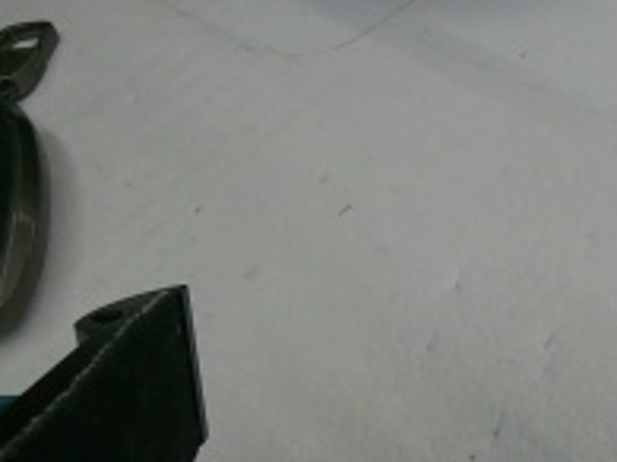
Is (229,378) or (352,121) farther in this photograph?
(352,121)

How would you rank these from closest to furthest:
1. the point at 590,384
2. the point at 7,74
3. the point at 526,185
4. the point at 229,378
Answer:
the point at 590,384
the point at 229,378
the point at 526,185
the point at 7,74

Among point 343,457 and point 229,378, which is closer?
point 343,457

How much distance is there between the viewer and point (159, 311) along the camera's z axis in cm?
8.9

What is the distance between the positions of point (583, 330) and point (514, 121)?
7.9 cm

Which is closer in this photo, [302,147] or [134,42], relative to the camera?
[302,147]

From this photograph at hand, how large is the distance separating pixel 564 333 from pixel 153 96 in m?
0.17

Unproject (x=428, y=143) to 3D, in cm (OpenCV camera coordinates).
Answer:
(3.7, -2.7, 21.1)

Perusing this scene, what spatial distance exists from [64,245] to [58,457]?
152mm

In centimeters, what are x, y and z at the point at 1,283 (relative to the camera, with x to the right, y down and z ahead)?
(-7.6, 1.4, 19.0)

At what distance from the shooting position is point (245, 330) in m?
0.18

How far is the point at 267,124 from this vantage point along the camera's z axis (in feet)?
0.76

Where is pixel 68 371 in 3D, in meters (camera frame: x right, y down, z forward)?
(-0.024, 0.015, 0.076)

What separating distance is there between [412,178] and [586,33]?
9.0cm

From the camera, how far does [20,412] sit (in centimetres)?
7.1

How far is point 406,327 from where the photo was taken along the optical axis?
0.554 ft

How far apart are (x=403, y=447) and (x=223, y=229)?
3.39 inches

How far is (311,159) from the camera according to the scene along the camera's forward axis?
0.22m

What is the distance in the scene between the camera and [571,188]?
7.36 inches

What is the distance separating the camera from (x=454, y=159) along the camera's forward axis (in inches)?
8.03

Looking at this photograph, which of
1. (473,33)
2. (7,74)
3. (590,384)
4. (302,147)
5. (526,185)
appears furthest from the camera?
(7,74)

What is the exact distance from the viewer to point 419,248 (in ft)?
0.60
